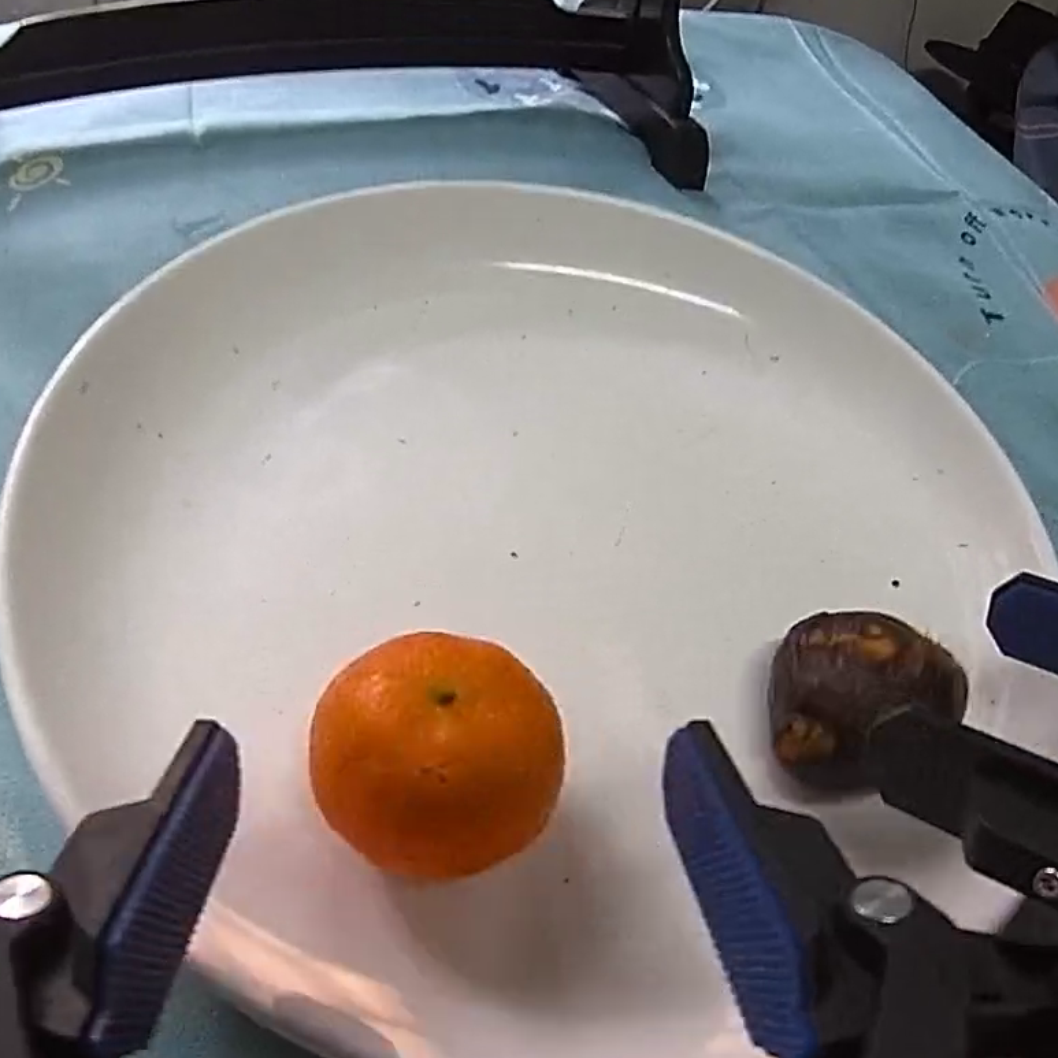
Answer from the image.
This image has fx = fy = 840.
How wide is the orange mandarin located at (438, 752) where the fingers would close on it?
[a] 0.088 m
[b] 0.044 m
[b]
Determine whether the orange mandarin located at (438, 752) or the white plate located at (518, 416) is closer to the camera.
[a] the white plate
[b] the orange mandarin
[b]
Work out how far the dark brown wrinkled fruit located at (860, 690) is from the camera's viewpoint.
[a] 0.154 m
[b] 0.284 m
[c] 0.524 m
[a]
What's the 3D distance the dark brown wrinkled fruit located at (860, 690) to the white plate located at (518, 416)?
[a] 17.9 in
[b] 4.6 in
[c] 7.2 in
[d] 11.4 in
[b]
